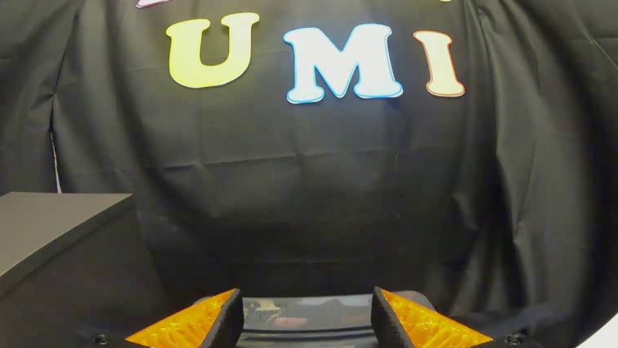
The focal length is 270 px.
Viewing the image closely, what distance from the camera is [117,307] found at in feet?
0.661

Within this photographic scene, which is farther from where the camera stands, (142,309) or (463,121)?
(463,121)

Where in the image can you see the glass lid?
(307, 334)

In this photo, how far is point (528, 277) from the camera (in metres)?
0.566

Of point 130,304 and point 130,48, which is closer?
point 130,304

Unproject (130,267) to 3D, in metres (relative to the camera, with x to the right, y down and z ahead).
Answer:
(-0.214, 0.123, 0.249)

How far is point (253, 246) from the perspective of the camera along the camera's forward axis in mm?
841

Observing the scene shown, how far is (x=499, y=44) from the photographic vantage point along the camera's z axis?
2.373 feet

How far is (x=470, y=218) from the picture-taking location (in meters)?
0.860

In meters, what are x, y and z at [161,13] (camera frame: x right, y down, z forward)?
(-0.555, -0.705, 0.719)

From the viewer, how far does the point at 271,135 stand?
0.795m

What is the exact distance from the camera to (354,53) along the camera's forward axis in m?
0.753

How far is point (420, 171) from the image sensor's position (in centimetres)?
81.6

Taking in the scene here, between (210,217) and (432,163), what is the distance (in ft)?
2.471

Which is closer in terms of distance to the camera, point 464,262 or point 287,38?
point 287,38

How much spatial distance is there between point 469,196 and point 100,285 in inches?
40.70

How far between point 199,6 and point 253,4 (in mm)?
204

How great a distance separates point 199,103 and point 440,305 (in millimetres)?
1289
